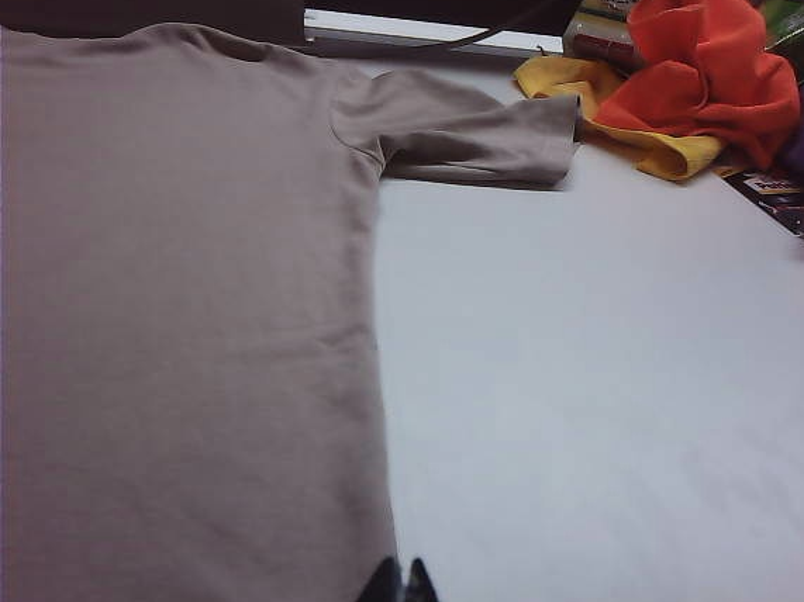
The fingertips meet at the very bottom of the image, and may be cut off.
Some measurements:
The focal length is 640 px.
What is the Euclidean distance from the gripper fingertips to the sleeve at (409,137)? Report lengths in cm.
41.6
What is the Euclidean distance from the gripper fingertips to the T-shirt at (199,509)? Report lengths in cm.
16.2
